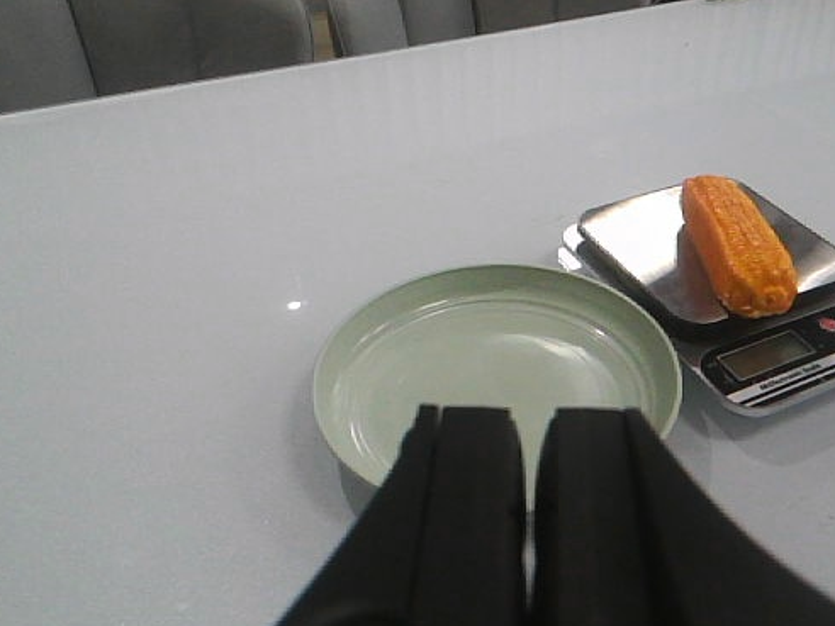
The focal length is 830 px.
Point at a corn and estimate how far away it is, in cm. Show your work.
Pixel: (747, 265)
Opposite edges: (701, 261), (771, 229)
Span in the image = √((771 - 701)² + (261 - 229)²) = 77 px
Real span ≈ 4.5 cm
Distance from the camera = focal length · real span / span in the image = 830 · 4.5 / 77 = 48.5 cm
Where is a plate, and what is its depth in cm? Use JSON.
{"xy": [533, 341], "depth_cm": 50.8}
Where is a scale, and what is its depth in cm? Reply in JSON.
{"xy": [766, 363], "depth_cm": 46.5}
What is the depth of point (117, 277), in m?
0.585
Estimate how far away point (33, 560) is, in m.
0.393
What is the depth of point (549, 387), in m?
0.476
